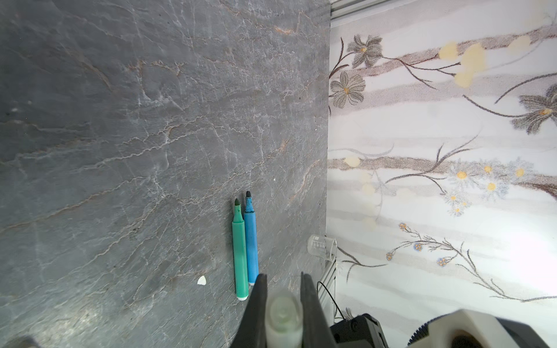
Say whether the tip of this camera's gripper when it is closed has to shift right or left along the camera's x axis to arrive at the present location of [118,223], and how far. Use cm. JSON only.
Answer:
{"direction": "left", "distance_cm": 11.9}

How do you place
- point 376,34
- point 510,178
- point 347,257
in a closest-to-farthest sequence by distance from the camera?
point 510,178, point 376,34, point 347,257

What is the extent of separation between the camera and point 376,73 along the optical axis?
55.2 cm

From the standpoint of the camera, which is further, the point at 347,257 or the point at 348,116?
the point at 347,257

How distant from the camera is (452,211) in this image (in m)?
0.506

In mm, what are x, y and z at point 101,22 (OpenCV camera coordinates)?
(-119, -90, 126)

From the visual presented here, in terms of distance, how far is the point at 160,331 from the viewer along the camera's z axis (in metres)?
0.169

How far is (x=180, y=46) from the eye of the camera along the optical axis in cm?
17.1

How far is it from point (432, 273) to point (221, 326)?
0.589 meters

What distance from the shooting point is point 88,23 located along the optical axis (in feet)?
0.396

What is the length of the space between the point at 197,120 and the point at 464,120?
1.952ft

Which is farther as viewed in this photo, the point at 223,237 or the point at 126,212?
the point at 223,237

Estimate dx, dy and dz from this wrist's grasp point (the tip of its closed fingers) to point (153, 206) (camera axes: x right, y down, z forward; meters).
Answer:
(-0.107, -0.024, 0.065)

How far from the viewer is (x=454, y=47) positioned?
0.465 metres

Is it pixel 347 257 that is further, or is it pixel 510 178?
pixel 347 257

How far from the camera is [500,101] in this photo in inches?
17.21

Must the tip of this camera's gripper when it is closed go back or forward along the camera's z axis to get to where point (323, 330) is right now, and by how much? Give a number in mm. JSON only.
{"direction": "back", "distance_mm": 36}

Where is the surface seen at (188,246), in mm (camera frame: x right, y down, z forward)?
(-93, 68, 188)

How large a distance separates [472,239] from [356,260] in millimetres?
304

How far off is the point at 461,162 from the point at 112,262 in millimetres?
665

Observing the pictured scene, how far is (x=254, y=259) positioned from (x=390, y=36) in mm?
616

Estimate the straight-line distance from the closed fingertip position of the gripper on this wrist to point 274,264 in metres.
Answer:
0.256

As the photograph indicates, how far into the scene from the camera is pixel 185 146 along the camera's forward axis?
0.593 feet

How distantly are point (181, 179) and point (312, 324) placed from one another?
161 millimetres

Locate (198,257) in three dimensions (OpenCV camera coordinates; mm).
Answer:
(-88, 81, 198)

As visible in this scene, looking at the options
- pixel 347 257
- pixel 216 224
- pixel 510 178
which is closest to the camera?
pixel 216 224

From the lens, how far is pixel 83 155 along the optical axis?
122 millimetres
